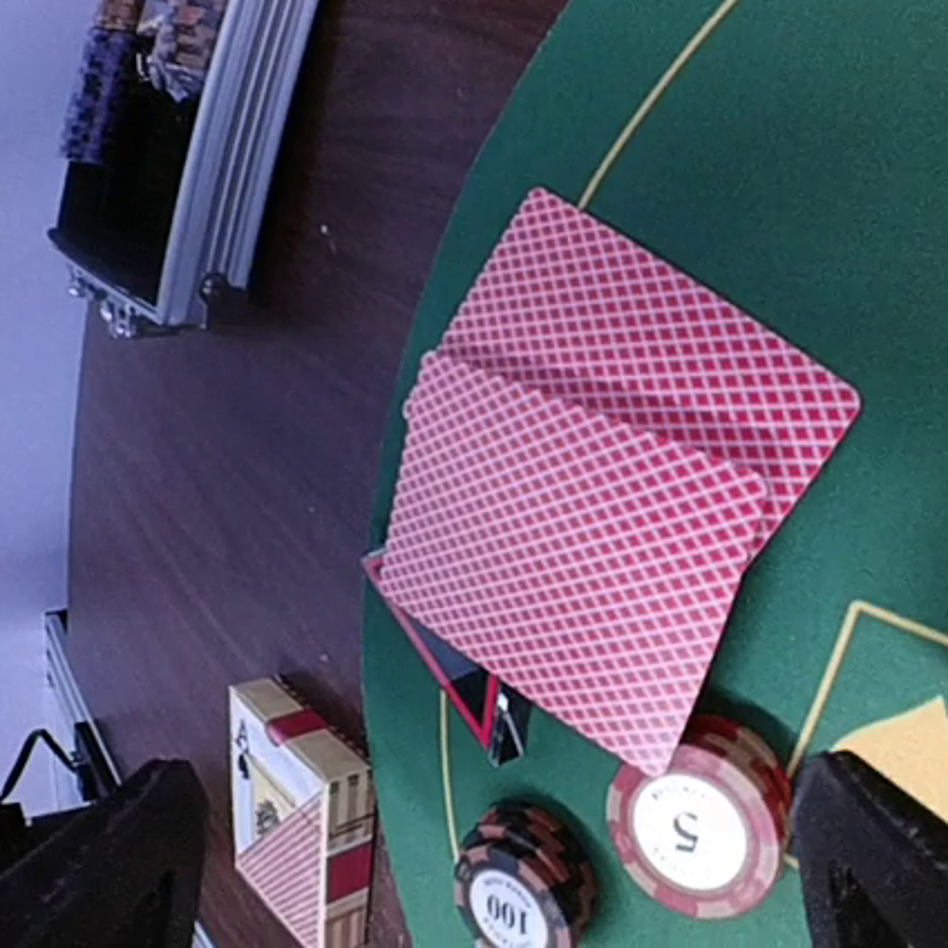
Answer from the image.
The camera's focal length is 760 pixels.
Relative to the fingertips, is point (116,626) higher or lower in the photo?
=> In the photo, point (116,626) appears higher than the fingertips.
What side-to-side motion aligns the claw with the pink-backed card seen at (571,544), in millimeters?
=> 14 millimeters to the right, approximately.
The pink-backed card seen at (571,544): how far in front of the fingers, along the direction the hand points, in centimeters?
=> Approximately 6 centimeters.
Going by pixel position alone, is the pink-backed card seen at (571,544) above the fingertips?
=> Yes.
